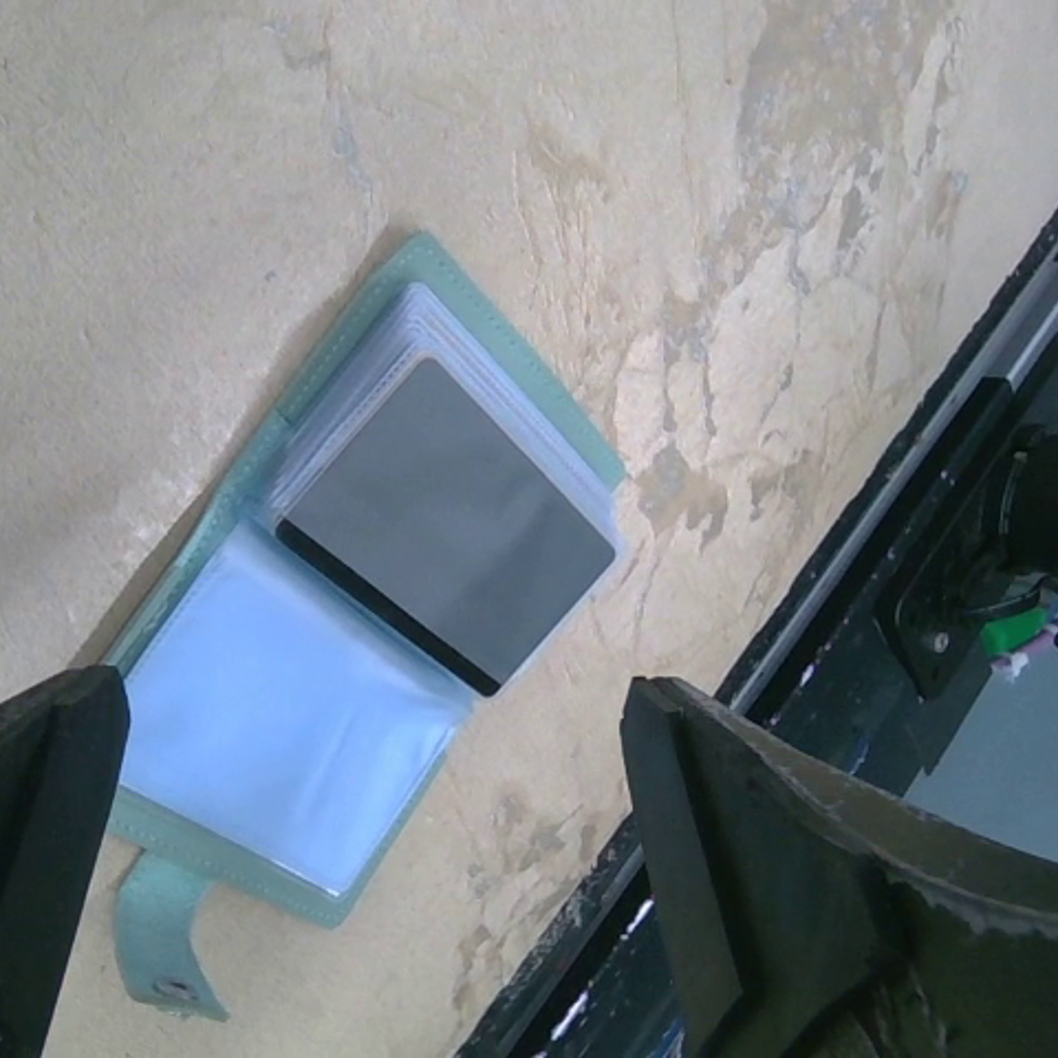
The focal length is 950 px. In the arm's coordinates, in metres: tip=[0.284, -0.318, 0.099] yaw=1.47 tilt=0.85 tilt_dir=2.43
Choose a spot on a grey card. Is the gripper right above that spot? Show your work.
Grey card: pixel (430, 519)
Where the gripper would land: (193, 589)
Gap right in the image ≈ 0.054 m
Gap up in the image ≈ 0.012 m
Image right, in the arm's axes = (cos(yaw), sin(yaw)) = (cos(1.47), sin(1.47)) = (0.101, 0.995)
Image up, in the arm's axes = (-sin(yaw), cos(yaw)) = (-0.995, 0.101)
Move = gap right × image right + gap up × image up = 0.054 × (0.101, 0.995) + 0.012 × (-0.995, 0.101) = (-0.006, 0.055) m
New position = tip + move = (0.284, -0.318) + (-0.006, 0.055) = (0.278, -0.263) m
Distance to move = √((-0.006)² + 0.055²) = 0.055 m
Lined up (within 0.02 m)? 0.055 ≥ 0.02, so no
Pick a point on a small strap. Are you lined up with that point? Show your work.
Small strap: pixel (164, 891)
Where the gripper would land: (193, 589)
Gap right in the image ≈ -0.007 m
Gap up in the image ≈ -0.077 m
Image right, in the arm's axes = (cos(yaw), sin(yaw)) = (cos(1.47), sin(1.47)) = (0.101, 0.995)
Image up, in the arm's axes = (-sin(yaw), cos(yaw)) = (-0.995, 0.101)
Move = gap right × image right + gap up × image up = -0.007 × (0.101, 0.995) + (-0.077) × (-0.995, 0.101) = (0.076, -0.015) m
New position = tip + move = (0.284, -0.318) + (0.076, -0.015) = (0.360, -0.333) m
Distance to move = √(0.076² + (-0.015)²) = 0.077 m
Lined up (within 0.02 m)? 0.077 ≥ 0.02, so no
